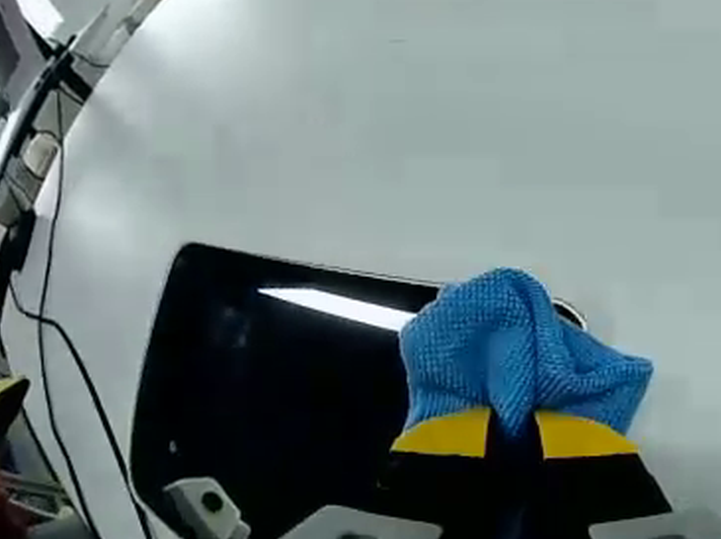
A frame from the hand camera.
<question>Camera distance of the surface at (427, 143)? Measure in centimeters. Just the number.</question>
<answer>19</answer>
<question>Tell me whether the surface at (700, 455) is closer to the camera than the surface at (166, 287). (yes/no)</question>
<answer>yes</answer>
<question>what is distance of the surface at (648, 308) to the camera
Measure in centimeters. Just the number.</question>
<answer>12</answer>
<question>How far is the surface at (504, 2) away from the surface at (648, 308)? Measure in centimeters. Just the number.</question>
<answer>20</answer>
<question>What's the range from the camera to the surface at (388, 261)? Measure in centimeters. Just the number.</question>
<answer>17</answer>
